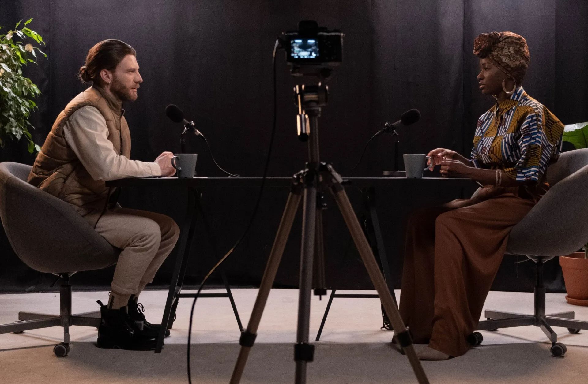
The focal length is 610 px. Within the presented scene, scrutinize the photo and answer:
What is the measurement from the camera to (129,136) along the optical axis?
9.78 feet

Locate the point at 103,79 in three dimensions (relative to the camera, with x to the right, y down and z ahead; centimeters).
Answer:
(-87, -52, 279)

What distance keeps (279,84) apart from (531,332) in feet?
7.80

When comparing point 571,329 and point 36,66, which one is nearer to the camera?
point 571,329

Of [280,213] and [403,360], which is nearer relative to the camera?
[403,360]

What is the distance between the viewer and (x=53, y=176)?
2.63 m

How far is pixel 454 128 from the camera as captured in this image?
14.2ft

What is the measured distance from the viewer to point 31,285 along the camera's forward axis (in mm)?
4270

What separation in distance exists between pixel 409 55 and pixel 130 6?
2041mm

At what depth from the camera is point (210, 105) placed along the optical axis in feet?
14.4

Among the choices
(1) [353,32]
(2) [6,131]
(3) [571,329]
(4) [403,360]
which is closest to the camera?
(4) [403,360]

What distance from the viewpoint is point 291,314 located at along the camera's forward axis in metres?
3.50

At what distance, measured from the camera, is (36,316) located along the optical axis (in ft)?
9.56

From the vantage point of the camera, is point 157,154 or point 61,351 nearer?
point 61,351

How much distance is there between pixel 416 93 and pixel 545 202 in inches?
76.9

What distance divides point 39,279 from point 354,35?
9.31 ft

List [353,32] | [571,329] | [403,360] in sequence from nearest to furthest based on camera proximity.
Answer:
1. [403,360]
2. [571,329]
3. [353,32]

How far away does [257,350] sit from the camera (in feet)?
8.59

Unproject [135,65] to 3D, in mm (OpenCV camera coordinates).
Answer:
(-755, -606, 2883)

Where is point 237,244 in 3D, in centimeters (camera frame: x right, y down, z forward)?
(-17, 16, 184)

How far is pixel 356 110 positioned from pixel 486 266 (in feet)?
6.72

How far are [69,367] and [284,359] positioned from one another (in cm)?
84

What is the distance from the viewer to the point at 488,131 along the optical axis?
9.42 feet
